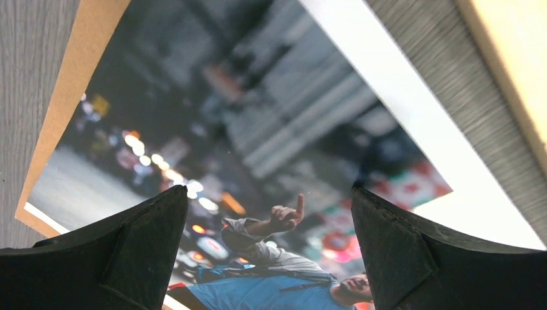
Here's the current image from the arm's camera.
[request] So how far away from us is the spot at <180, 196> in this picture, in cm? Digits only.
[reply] 13.7
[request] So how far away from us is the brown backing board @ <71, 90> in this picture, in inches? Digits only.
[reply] 6.2
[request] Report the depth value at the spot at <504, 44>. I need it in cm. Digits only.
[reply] 8.8
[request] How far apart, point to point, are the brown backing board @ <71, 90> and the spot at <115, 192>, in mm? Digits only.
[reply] 78
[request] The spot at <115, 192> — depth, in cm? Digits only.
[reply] 20.2
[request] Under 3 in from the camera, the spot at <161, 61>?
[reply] no
